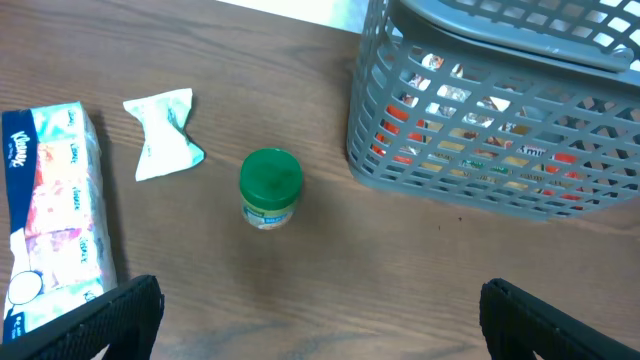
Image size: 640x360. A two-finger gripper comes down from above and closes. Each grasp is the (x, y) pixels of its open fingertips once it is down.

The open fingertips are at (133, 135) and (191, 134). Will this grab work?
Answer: Yes

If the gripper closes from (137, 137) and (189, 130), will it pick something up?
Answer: Yes

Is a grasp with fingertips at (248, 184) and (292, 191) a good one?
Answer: No

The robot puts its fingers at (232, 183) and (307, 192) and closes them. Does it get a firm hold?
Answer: Yes

